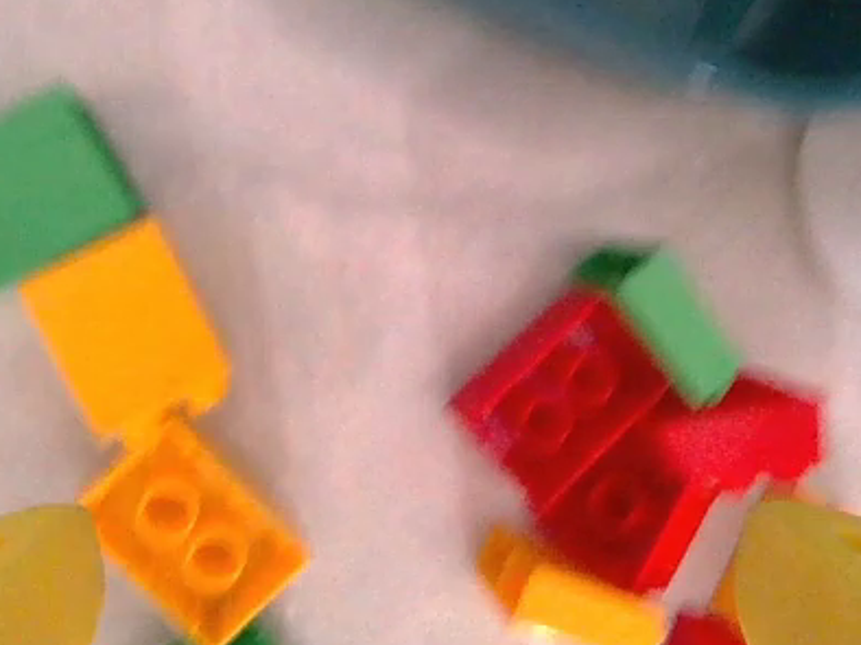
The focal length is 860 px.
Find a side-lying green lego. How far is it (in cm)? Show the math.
Pixel: (650, 287)
Edges: (608, 248), (729, 386)
Span in the image = √((729 - 608)² + (386 - 248)²) = 184 px
Physical span ≈ 4.6 cm
Distance = focal length × physical span / span in the image = 860 × 4.6 / 184 = 21.5 cm
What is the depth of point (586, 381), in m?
0.220
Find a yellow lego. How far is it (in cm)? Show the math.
Pixel: (197, 541)
Edges: (118, 462), (262, 606)
Span in the image = √((262 - 118)² + (606 - 462)²) = 204 px
Physical span ≈ 4.8 cm
Distance = focal length × physical span / span in the image = 860 × 4.8 / 204 = 20.2 cm
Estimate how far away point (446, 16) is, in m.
0.228
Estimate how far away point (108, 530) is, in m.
0.193
